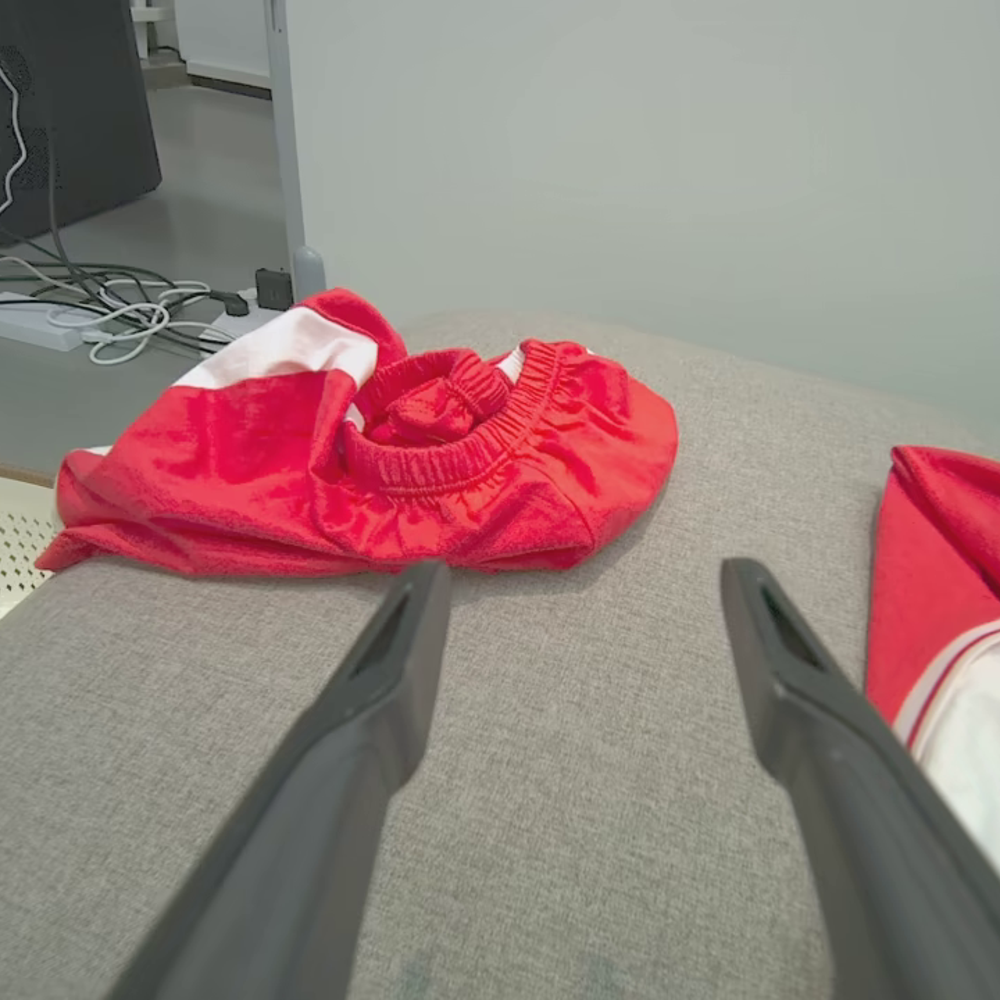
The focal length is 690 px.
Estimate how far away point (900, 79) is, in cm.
57.4
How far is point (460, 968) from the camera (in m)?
0.16
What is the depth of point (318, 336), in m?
0.28
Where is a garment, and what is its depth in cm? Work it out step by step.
Pixel: (332, 456)
Endpoints: (126, 430), (677, 437)
Size in the image = √((677 - 126)² + (437 - 430)²) = 551 px
True size ≈ 22.2 cm
Depth = focal length × true size / size in the image = 690 × 22.2 / 551 = 27.8 cm
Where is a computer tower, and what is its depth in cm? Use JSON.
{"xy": [67, 50], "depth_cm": 126.8}
